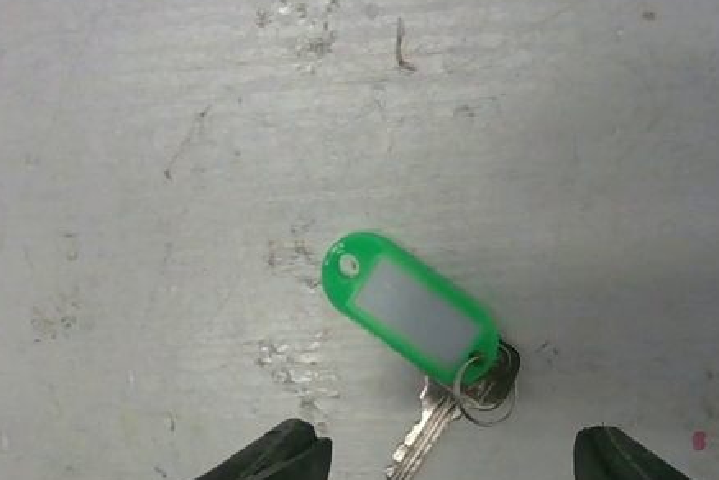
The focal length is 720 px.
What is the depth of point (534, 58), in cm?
15.7
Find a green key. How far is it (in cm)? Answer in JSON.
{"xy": [386, 290], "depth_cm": 17.8}
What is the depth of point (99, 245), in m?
0.184
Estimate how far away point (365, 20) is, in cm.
15.9
